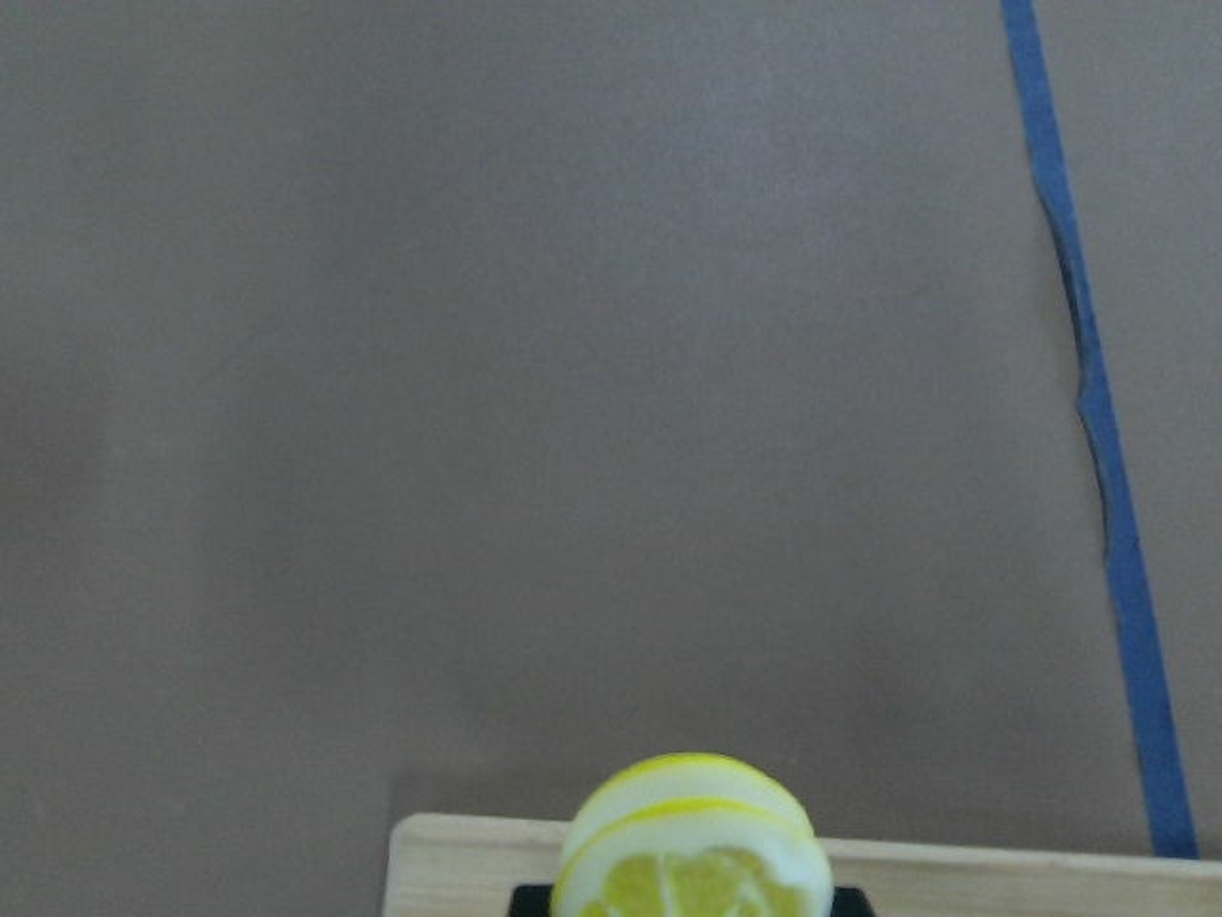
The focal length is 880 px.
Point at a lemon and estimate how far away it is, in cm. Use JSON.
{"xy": [663, 849], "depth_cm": 13.4}
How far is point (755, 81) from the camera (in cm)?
27.0
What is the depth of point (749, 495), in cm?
23.5
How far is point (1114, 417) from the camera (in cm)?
23.7
